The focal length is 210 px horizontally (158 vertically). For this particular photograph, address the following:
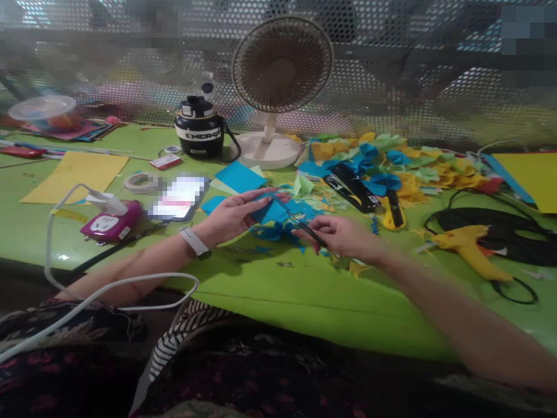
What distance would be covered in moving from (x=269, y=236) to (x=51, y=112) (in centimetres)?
73.3

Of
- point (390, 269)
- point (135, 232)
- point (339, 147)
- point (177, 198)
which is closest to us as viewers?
point (390, 269)

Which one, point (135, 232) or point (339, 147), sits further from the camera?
point (339, 147)

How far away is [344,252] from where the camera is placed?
0.937 ft

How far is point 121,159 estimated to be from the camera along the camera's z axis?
0.463 m

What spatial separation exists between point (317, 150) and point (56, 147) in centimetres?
71.9

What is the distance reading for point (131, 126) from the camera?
596 millimetres

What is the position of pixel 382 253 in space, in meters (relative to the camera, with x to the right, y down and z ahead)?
(0.121, 0.071, 0.276)

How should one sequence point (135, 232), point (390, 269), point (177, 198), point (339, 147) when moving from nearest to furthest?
point (390, 269), point (135, 232), point (177, 198), point (339, 147)

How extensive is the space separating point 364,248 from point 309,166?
34.3 cm

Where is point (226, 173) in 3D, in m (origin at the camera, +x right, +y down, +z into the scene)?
(-0.125, -0.115, 0.478)

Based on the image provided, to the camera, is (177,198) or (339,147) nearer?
(177,198)

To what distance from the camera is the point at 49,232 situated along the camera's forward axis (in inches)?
7.07

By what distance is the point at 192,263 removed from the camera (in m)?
0.312

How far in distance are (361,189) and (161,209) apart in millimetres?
407

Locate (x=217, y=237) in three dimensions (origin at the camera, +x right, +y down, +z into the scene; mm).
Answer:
(-89, 56, 290)

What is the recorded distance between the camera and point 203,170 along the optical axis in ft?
1.562

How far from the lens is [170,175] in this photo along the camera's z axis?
435mm

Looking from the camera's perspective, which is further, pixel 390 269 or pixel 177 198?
pixel 177 198

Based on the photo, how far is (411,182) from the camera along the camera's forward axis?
1.720 feet

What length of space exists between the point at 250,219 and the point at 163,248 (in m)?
0.139

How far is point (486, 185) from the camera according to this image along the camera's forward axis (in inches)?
22.07

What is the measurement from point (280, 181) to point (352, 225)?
25.2 cm
